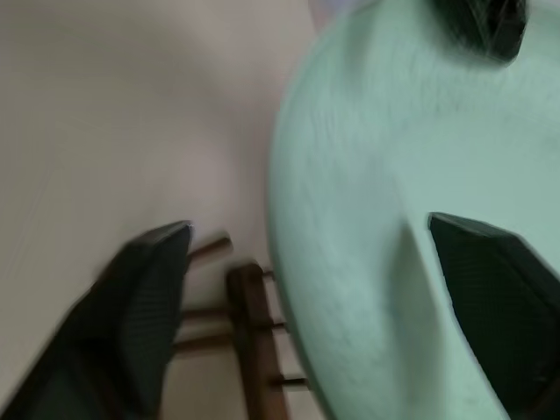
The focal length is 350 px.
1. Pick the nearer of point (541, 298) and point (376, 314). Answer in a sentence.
The nearer one is point (541, 298).
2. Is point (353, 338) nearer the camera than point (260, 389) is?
Yes.
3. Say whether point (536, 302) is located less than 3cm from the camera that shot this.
No.
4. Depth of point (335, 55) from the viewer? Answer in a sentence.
The depth is 11.5cm.
